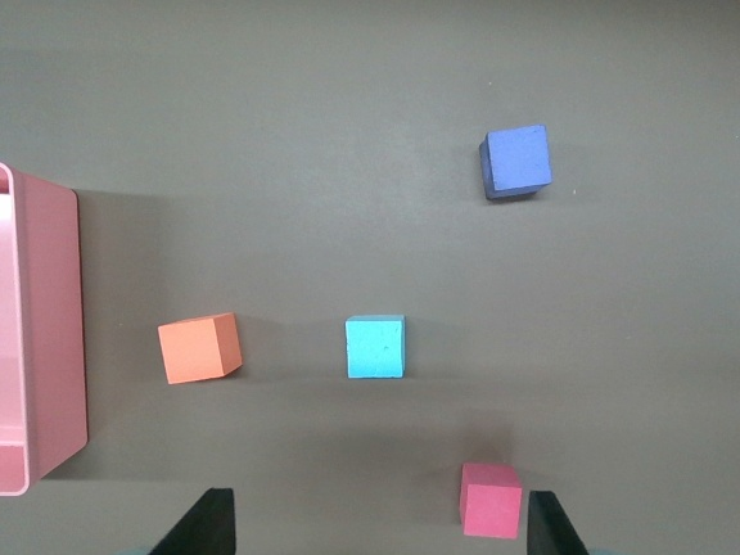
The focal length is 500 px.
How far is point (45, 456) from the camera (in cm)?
51.6
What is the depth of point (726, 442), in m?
0.591
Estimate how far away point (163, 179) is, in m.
0.558
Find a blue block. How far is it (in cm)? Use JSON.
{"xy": [515, 157], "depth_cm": 50.0}
